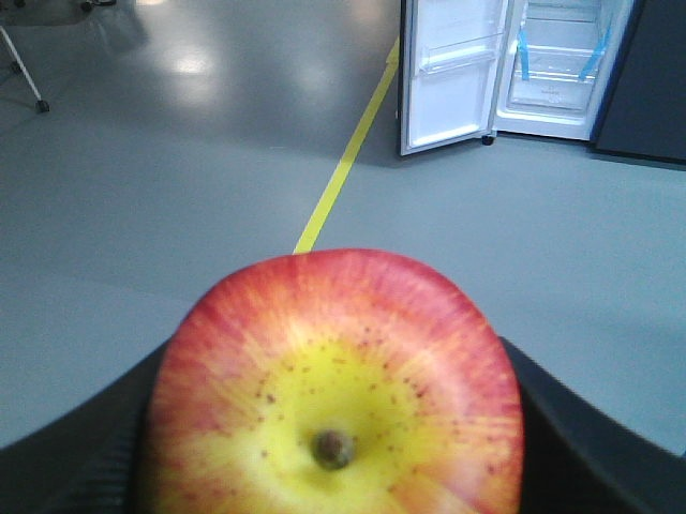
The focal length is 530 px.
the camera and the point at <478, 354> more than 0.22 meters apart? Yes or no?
no
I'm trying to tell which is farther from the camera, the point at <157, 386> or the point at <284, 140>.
point at <284, 140>
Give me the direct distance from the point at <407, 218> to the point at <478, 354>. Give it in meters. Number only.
1.75
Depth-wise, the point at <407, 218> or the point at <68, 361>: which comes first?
point at <68, 361>
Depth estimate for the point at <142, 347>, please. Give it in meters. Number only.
1.52
